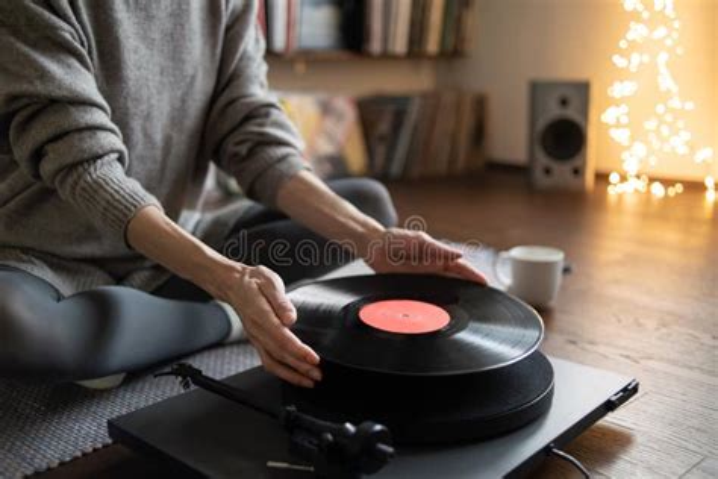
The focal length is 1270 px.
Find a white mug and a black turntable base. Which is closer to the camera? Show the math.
White mug: at (532, 273), depth ≈ 202.1 cm
Black turntable base: at (433, 400), depth ≈ 140.1 cm
Compare the depths: 140.1 < 202.1
Closer: black turntable base
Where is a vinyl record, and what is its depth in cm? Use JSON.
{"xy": [414, 323], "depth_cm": 149.0}
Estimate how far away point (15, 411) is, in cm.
161.9
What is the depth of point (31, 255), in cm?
169.5
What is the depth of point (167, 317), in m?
1.713
